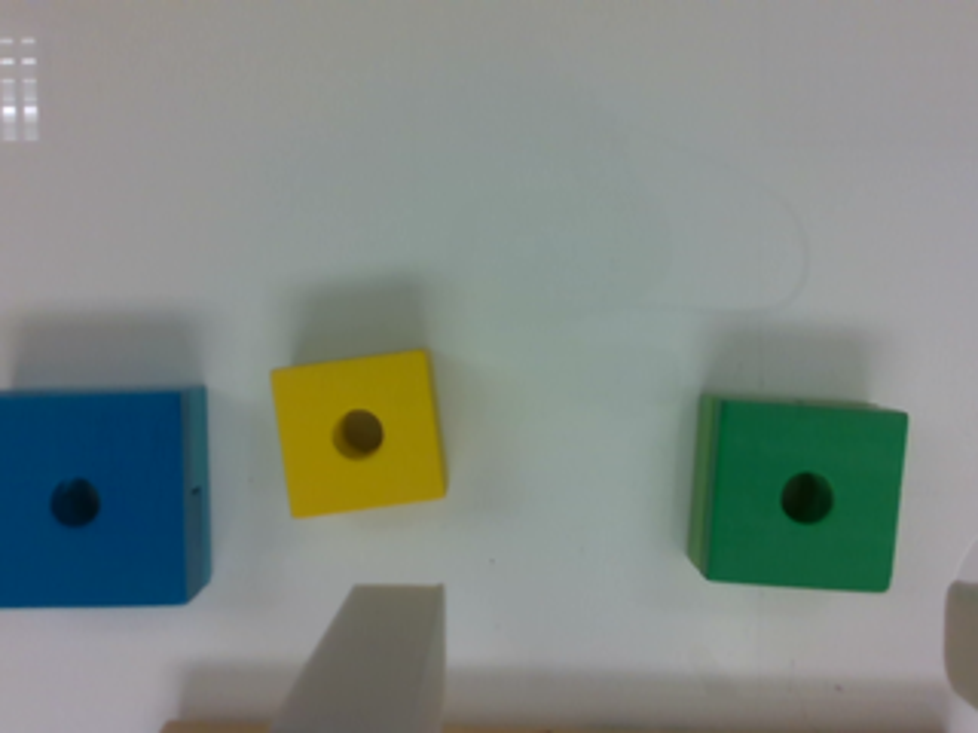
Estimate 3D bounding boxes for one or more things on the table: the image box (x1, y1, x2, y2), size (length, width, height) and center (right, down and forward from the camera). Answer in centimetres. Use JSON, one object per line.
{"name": "yellow block", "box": [272, 351, 446, 516], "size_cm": [4.9, 4.6, 3.0], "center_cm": [-4.0, 2.0, 30.4]}
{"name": "green block", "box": [688, 394, 908, 593], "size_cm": [6.0, 5.7, 3.1], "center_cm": [9.6, 3.9, 30.5]}

